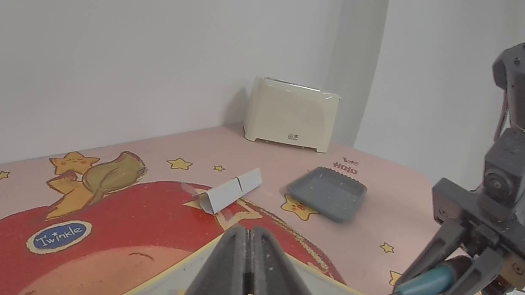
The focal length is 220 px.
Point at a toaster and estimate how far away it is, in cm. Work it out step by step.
Pixel: (285, 112)
Endpoints: (248, 106), (333, 126)
Apparent size = sqrt((333 - 248)^2 + (126 - 106)^2) = 87 px
True size: about 23.5 cm
Distance from the camera = focal length * true size / apparent size = 220 * 23.5 / 87 = 59.4 cm
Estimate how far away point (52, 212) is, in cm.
18.2
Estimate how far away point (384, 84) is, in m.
1.21
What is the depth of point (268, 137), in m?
0.58
